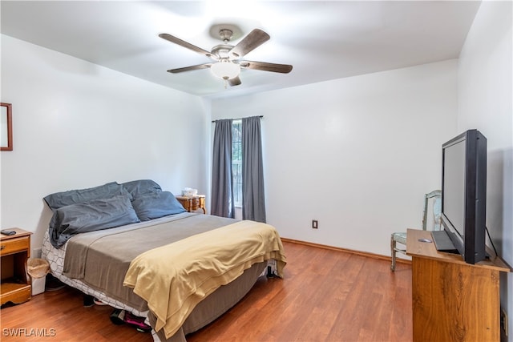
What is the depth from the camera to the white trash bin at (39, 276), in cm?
251.8
